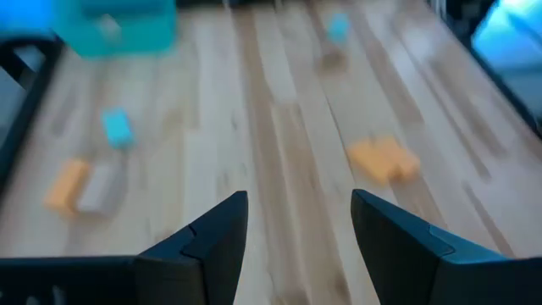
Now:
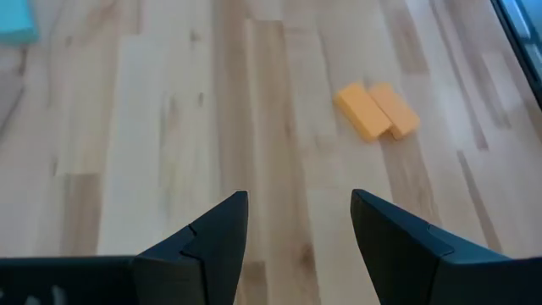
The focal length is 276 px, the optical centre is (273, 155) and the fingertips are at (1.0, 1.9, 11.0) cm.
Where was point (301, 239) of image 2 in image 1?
[333, 266]
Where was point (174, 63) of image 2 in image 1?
[222, 145]
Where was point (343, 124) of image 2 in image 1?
[358, 173]
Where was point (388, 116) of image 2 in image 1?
[391, 160]
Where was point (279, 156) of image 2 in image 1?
[308, 204]
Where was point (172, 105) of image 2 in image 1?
[225, 177]
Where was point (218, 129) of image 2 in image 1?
[259, 189]
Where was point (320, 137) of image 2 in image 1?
[339, 185]
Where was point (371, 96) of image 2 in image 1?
[376, 147]
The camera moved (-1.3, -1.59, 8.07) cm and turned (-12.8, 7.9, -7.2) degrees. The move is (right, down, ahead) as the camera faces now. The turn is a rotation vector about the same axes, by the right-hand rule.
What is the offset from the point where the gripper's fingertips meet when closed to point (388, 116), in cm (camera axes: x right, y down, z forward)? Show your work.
In image 1: (391, 160)
Lens distortion: small
Without the rotation = (391, 160) rotated by (12.8, -7.9, 7.2) degrees = (352, 111)
Shift in x = 352 - 388 = -36 px
Pixels from centre = 352 - 273 = 79 px
Depth = (focal length * move right - pixels from centre * move ahead) / shift = (276 * (-1.3) - 79 * 8.07) / (-36) = (-358.8 - 637.53) / (-36) = -996.33 / (-36) = 27.7 cm
Right of the camera = (x - centre x) * depth / focal length = (388 - 273) * 27.7 / 276 = 11.5 cm
Down from the camera = (y - centre y) * depth / focal length = (116 - 155) * 27.7 / 276 = -3.9 cm
Offset = (right, down, depth) - fingertips = (11.5, -3.9, 27.7) - (1.0, 1.9, 11.0) = (10.5, -5.8, 16.7) cm
Is that point where the fingertips would close? no
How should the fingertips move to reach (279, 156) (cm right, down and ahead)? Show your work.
In image 1: (308, 204)
Lens distortion: small, but there's too little parallax to triangulate reliably
Depth by eye ≈ 26.6 cm
Right of the camera = (x - centre x) * depth / focal length = (279 - 273) * 26.6 / 276 = 0.6 cm
Down from the camera = (y - centre y) * depth / focal length = (156 - 155) * 26.6 / 276 = 0.1 cm
Offset = (right, down, depth) - fingertips = (0.6, 0.1, 26.6) - (1.0, 1.9, 11.0) = (-0.4, -1.8, 15.6) cm
Is that point where the fingertips would close? no
